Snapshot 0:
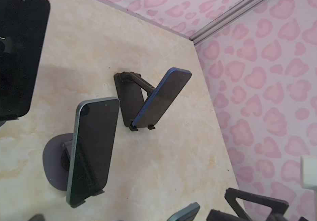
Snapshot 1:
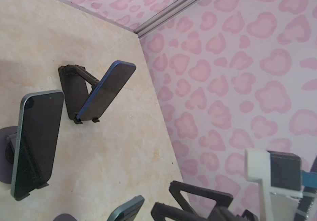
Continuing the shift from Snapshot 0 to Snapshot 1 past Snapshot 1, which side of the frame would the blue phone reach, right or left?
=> left
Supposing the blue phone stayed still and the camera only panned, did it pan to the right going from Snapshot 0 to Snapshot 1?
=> yes
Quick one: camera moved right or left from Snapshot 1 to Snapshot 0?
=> left
